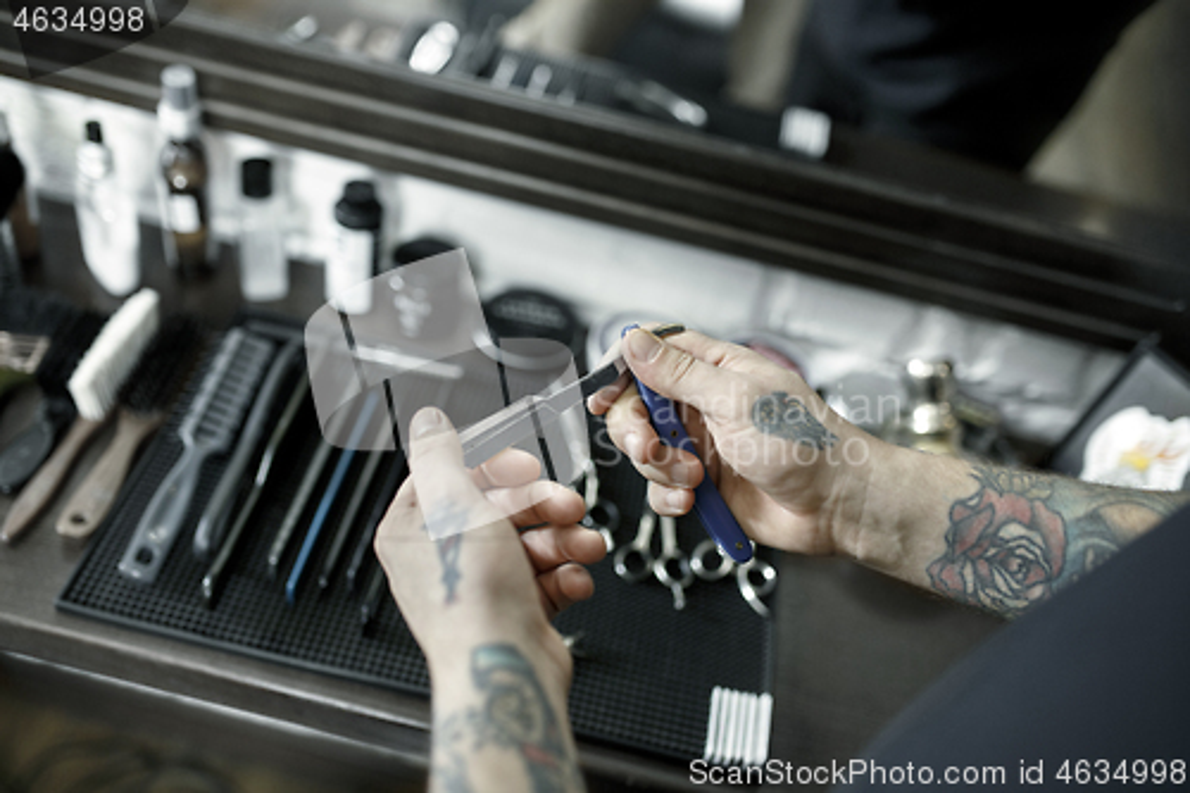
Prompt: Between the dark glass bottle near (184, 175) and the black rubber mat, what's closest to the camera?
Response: black rubber mat

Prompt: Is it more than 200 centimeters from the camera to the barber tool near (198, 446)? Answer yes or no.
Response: No.

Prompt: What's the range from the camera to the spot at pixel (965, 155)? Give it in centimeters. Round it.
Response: 79

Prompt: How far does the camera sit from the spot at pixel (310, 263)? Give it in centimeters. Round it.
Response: 90

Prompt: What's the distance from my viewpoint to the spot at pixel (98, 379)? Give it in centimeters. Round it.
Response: 74

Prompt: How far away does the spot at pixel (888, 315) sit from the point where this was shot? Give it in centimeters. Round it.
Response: 87

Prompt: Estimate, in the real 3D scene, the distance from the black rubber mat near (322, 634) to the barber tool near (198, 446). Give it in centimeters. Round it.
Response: 15

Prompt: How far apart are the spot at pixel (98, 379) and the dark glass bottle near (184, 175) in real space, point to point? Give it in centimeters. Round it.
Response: 16

